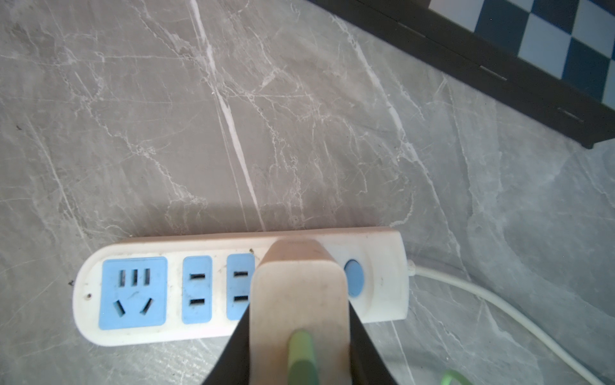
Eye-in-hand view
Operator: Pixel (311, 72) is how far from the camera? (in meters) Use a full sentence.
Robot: Pixel (311, 72) appears at a camera distance of 0.173 m.
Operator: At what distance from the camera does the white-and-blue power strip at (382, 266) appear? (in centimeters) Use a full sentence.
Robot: Looking through the camera, the white-and-blue power strip at (382, 266) is about 13.1 cm away.
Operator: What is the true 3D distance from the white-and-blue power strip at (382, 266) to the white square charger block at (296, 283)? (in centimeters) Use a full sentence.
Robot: From the white-and-blue power strip at (382, 266) to the white square charger block at (296, 283) it is 8.2 cm.
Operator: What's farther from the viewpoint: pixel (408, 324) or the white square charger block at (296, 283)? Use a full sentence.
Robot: Measured from the camera, the farther of pixel (408, 324) and the white square charger block at (296, 283) is pixel (408, 324).
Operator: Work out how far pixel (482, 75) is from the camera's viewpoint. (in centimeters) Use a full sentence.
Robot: Along the camera's viewing axis, pixel (482, 75) is 17.3 cm out.
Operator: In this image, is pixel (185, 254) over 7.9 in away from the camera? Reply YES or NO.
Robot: NO
